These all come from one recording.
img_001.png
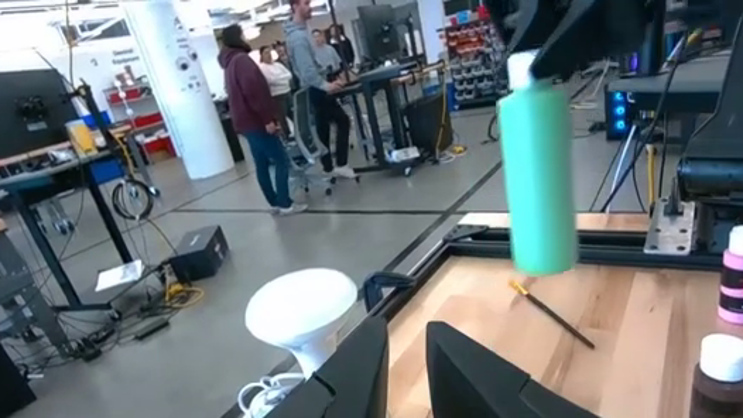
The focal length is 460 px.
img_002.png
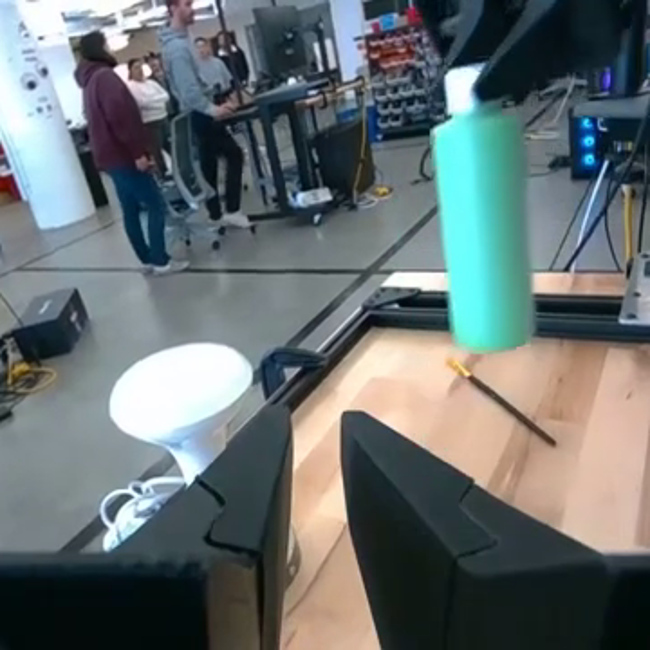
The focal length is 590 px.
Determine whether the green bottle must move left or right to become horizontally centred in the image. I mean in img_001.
left
